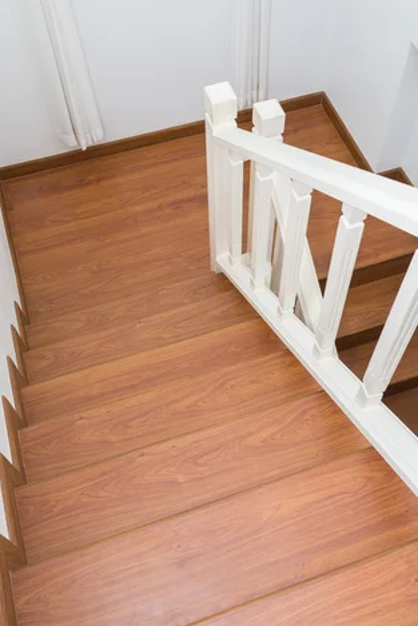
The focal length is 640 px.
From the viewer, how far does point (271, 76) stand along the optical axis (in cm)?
334

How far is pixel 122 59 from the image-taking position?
301 cm

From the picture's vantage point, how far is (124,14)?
282cm

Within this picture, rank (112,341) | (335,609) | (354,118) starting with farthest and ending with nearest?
(354,118)
(112,341)
(335,609)

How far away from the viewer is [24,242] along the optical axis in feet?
10.2

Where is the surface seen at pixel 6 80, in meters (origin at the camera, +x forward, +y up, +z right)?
(2.89, 1.07, -0.94)

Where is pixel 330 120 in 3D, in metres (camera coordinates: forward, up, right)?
(3.47, 1.06, 0.67)

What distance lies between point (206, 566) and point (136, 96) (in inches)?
93.9

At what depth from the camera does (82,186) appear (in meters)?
3.29

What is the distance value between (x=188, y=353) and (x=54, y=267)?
1031mm

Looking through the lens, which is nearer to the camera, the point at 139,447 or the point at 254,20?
the point at 139,447

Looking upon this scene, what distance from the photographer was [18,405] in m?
2.23

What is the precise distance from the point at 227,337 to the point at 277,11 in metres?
1.72

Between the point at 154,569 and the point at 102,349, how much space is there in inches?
42.5

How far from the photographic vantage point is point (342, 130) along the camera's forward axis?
335 centimetres

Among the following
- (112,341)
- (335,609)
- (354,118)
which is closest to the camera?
(335,609)

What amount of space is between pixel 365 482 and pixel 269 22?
2263 millimetres

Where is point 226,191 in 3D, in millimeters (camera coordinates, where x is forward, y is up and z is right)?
(2171, 418, 60)

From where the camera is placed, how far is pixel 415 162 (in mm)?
2872

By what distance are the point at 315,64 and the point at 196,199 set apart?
990mm

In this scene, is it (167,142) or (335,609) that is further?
(167,142)

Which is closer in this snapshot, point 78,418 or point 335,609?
point 335,609

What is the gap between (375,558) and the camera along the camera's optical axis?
1.51m
